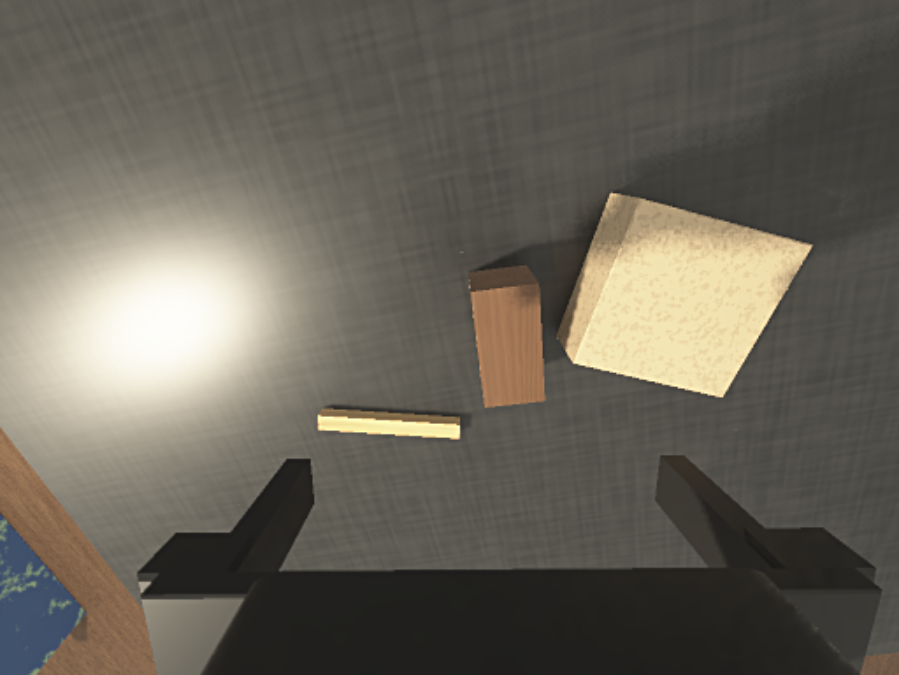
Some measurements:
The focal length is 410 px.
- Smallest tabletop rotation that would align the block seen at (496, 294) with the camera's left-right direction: 82°
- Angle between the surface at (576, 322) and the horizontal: 90°
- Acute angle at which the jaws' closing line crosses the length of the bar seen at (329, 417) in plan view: 5°
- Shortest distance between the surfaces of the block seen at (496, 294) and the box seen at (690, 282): 1.5 centimeters
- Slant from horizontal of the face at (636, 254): 0°
